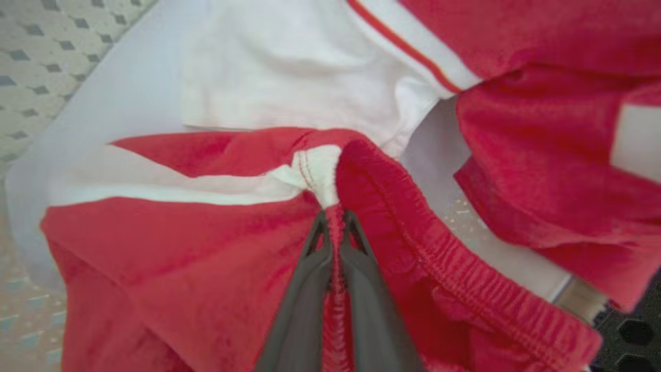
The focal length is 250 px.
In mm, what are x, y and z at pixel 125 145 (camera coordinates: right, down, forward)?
(-115, -29, 136)

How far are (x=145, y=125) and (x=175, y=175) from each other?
0.107 feet

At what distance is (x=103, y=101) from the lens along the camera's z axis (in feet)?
0.435

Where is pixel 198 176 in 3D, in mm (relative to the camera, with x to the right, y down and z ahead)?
(-74, -11, 139)

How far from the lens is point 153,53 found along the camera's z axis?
13.2 centimetres

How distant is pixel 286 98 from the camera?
0.138 metres

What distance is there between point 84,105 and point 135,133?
3.0cm

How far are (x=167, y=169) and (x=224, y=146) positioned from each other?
0.035 meters

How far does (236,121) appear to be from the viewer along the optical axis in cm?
13.9

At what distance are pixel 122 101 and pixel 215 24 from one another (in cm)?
6.7

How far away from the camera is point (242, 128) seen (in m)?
0.139

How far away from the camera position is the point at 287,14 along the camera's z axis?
120 millimetres

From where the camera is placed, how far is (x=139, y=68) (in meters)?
0.133

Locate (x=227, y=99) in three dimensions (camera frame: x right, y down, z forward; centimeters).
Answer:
(-5.7, -5.4, 13.8)

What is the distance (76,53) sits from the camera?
0.394ft

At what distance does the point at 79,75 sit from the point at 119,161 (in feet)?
0.163

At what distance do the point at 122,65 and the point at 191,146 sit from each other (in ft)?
0.190

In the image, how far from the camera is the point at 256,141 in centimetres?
13.2
